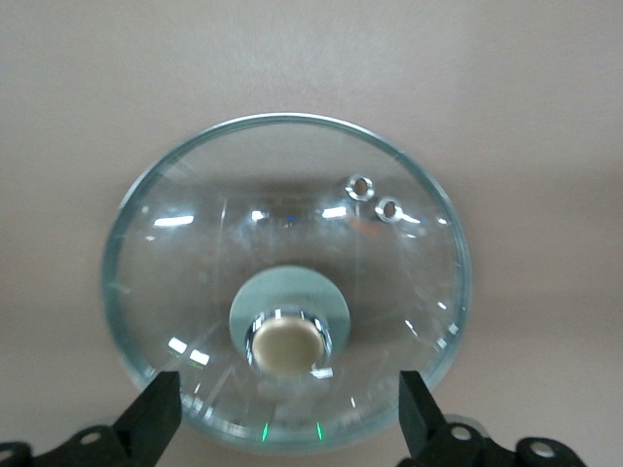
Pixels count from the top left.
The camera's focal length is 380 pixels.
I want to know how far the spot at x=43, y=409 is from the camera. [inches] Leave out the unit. 10.4
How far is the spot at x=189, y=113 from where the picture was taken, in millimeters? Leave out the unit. 217
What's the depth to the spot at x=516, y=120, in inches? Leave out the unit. 8.9
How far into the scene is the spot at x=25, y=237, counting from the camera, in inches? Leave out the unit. 9.1
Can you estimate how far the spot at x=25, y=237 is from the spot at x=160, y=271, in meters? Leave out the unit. 0.083
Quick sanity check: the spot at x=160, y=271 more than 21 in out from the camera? no
